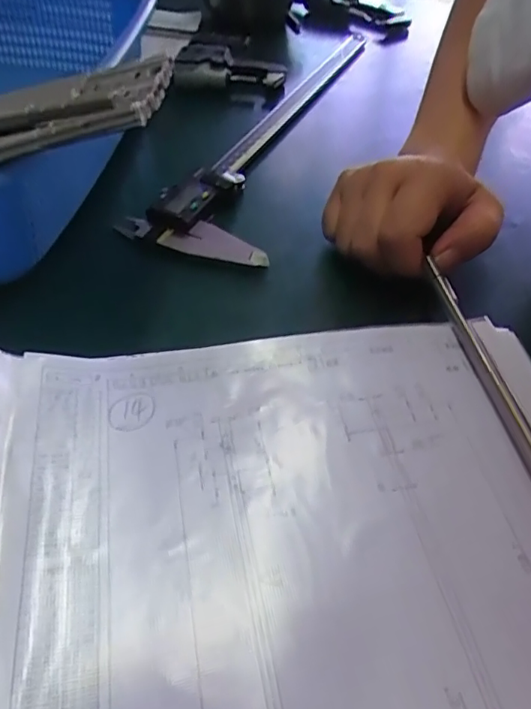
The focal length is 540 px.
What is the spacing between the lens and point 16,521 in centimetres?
17.6

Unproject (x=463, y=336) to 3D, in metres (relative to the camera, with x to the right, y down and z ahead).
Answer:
(0.093, -0.008, 0.257)

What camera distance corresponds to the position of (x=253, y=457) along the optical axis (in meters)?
0.206

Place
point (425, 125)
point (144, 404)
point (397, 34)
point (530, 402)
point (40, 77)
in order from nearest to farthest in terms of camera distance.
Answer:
point (144, 404) < point (530, 402) < point (425, 125) < point (40, 77) < point (397, 34)

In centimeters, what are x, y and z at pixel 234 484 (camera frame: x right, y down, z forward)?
(-1.1, 4.7, 19.8)

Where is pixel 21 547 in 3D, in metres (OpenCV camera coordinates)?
(-0.077, 0.061, 0.172)

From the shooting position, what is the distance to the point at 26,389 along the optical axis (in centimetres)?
20.7

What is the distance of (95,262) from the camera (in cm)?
32.1

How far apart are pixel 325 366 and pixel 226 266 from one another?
102 millimetres

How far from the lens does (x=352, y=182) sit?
301 millimetres

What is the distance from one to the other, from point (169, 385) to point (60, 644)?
0.100m

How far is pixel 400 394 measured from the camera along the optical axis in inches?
8.90

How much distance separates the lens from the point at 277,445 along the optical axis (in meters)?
0.209

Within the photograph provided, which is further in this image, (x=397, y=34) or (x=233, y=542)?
(x=397, y=34)

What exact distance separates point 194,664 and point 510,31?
13.03 inches

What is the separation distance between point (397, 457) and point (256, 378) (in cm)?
6.5

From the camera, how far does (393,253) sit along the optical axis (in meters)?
0.276

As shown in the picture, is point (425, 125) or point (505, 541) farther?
point (425, 125)

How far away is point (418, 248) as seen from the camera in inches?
10.86

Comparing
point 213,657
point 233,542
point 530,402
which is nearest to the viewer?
point 213,657

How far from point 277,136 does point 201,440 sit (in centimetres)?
28.4

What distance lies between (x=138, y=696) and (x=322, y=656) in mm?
54

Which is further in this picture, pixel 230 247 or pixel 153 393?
pixel 230 247
